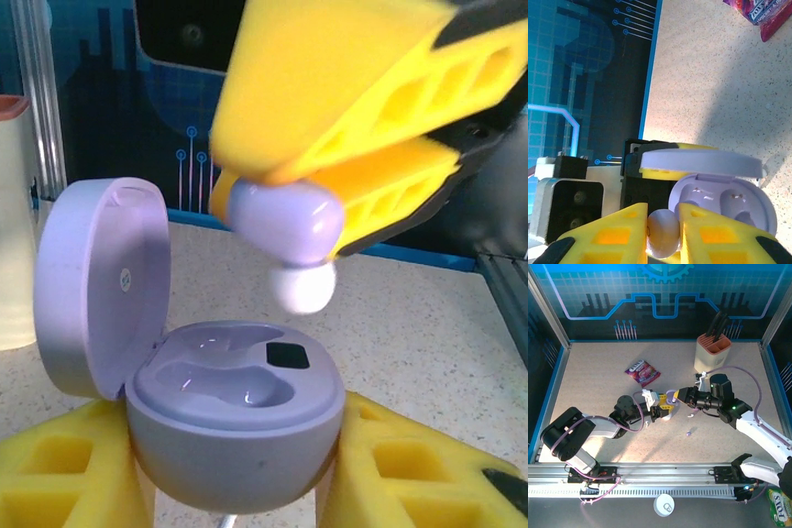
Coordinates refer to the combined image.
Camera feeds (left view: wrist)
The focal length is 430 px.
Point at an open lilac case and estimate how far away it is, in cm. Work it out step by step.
Position in the image: (230, 407)
Edge pixels: (44, 230), (311, 485)
Apparent span = √((311 - 44)² + (485 - 230)²) = 369 px
Actual span ≈ 5.6 cm
Distance = focal length · actual span / apparent span = 430 · 5.6 / 369 = 6.5 cm
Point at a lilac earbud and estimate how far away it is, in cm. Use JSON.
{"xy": [287, 226], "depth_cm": 7.1}
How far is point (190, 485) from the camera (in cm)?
6.3
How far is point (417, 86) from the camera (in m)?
0.074
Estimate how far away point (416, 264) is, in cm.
58.5
